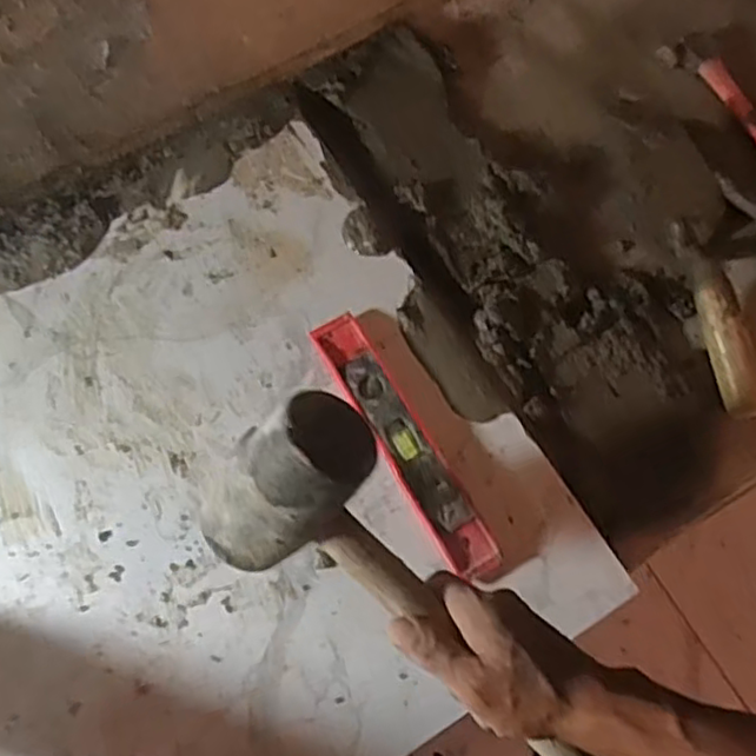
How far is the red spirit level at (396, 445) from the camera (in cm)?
58.4
